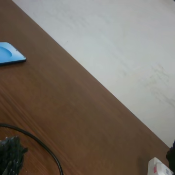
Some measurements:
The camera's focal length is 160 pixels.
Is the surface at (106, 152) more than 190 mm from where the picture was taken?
yep
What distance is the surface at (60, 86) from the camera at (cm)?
45.8 cm
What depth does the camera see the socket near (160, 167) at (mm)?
353 mm
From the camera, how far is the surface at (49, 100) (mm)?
382 mm
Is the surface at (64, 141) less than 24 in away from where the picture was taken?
yep
